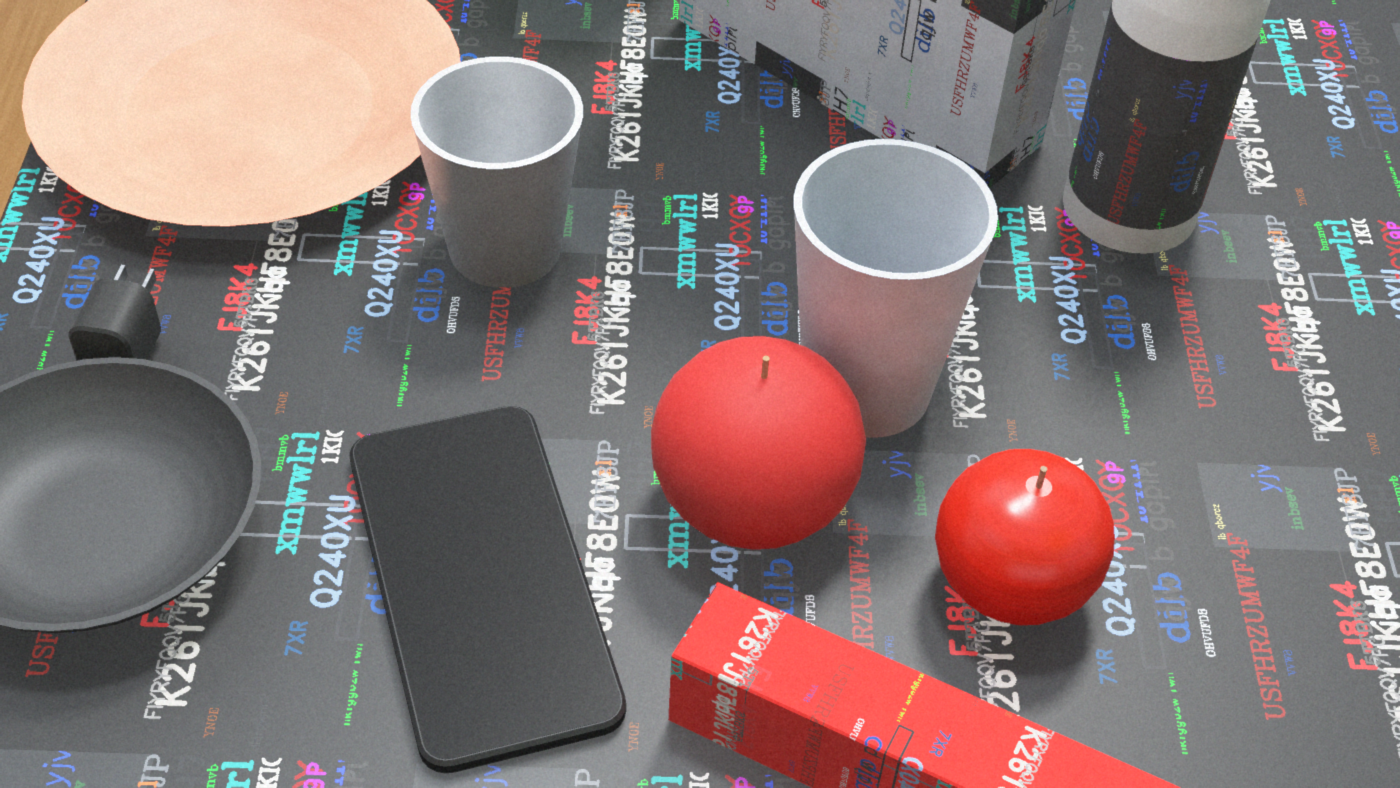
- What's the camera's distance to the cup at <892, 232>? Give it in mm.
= 753
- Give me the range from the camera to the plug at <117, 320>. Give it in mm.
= 744
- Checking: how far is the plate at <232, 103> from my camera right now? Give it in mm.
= 879
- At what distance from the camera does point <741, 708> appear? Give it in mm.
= 638
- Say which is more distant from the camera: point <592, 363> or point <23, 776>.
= point <592, 363>
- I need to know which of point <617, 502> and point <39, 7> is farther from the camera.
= point <39, 7>
